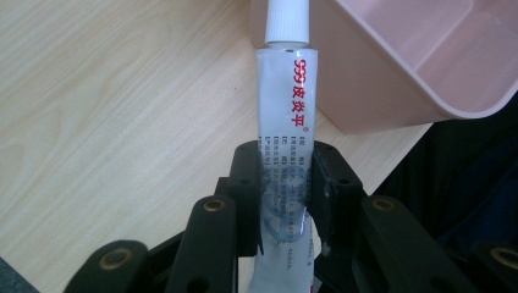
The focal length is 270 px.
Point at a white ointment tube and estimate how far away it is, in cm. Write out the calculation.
Pixel: (287, 122)
Opposite edges: (258, 145), (313, 147)
Size in the image = √((313 − 258)² + (147 − 145)²) = 55 px
True size ≈ 2.0 cm
Distance from the camera = focal length × true size ÷ size in the image = 270 × 2.0 ÷ 55 = 9.8 cm
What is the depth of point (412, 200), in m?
0.327
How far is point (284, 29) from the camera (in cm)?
8.8
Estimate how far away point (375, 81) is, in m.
0.145
